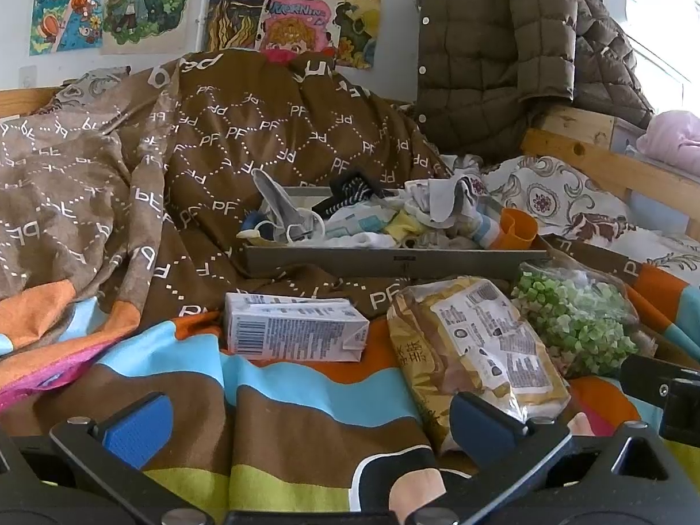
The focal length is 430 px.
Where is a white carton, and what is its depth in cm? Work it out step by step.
Position in the image: (266, 327)
Opposite edges: (226, 325), (367, 333)
Size in the image = sqrt((367 - 226)**2 + (333 - 325)**2) = 141 px
Actual size ~ 11.3 cm
Depth = focal length * actual size / size in the image = 430 * 11.3 / 141 = 34.5 cm
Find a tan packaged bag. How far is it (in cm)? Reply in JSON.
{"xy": [457, 335], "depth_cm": 31.0}
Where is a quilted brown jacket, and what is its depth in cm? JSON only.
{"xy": [518, 30], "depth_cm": 73.5}
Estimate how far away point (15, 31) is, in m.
0.949
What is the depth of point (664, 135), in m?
0.472
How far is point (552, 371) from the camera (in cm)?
26.8
